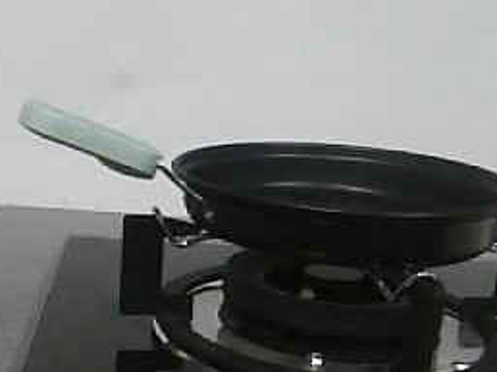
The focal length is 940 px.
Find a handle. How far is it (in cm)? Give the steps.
Pixel: (114, 149)
Endpoints: (19, 112), (159, 167)
Size in the image = √((159 - 19)² + (167 - 112)²) = 150 px
Physical size ≈ 6.3 cm
Distance = focal length · physical size / size in the image = 940 · 6.3 / 150 = 39.5 cm
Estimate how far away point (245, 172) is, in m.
0.53
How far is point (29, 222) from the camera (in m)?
0.69
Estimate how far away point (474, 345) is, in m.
0.46
